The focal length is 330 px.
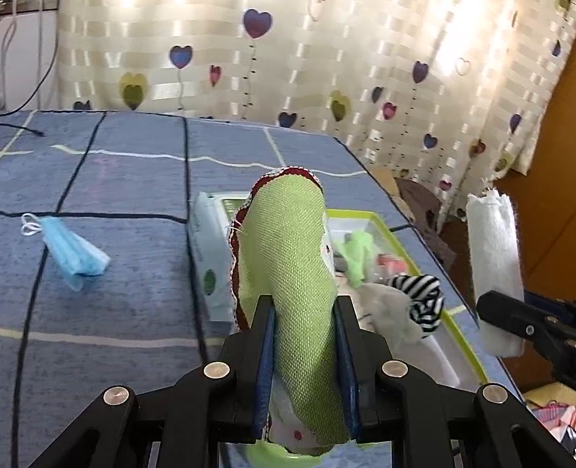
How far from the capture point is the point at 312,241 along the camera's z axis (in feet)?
0.409

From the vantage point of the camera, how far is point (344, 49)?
66.3cm

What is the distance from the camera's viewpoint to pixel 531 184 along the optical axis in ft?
2.755

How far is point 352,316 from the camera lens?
0.341 feet

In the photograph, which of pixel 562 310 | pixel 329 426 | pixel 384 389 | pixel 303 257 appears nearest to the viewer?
pixel 384 389

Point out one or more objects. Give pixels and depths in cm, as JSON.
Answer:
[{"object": "green cloth pouch", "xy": [293, 259], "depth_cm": 11.7}, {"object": "wipes pack", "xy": [209, 259], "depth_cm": 29.7}, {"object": "blue face mask", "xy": [74, 256], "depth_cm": 25.7}]

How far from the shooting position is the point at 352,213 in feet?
1.464

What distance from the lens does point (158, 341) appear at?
25.7 centimetres

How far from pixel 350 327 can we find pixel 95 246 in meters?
0.305

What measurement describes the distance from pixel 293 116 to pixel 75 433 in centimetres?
75.3

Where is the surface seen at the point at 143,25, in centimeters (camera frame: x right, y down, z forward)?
(-27.1, -37.9, 47.9)

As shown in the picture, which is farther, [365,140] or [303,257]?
[365,140]

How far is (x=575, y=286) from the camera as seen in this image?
0.697 metres

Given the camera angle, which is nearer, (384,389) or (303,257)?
(384,389)

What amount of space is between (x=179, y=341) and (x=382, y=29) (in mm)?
709

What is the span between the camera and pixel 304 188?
5.50 inches

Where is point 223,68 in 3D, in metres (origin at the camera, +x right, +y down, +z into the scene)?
(-0.139, -0.349, 0.632)

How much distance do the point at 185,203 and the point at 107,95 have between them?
1.168ft
